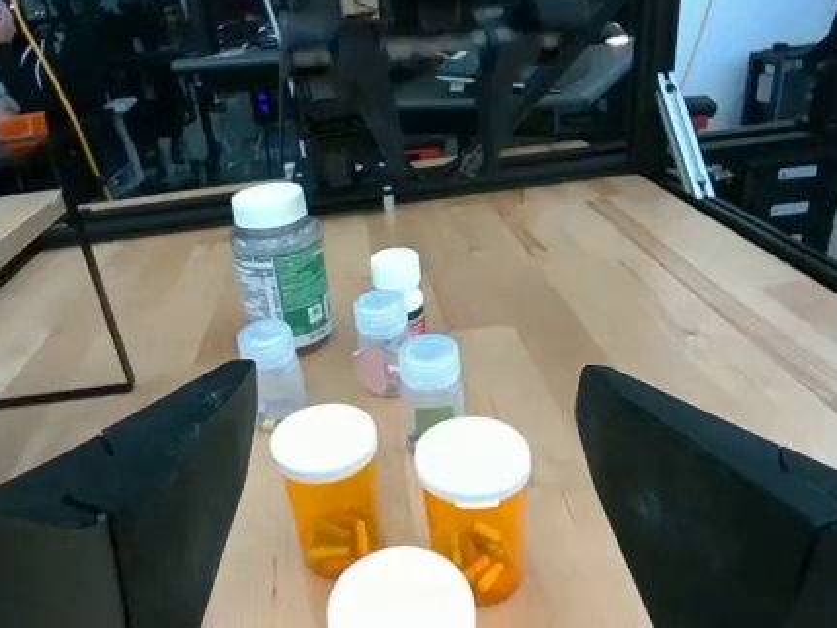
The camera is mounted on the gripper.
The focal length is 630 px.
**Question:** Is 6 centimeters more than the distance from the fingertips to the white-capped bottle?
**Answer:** No

